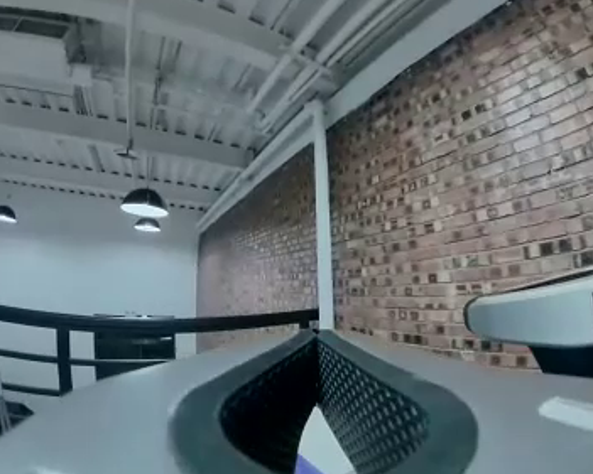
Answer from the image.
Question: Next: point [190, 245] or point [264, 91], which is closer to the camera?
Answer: Point [264, 91].

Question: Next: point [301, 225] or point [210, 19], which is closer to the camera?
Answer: Point [210, 19].

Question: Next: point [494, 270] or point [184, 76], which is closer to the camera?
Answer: Point [494, 270].

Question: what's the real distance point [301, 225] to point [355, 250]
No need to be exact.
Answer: 72 cm.

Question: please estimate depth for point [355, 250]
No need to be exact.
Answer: 162 cm.

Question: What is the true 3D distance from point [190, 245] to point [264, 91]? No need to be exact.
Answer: 485 cm.

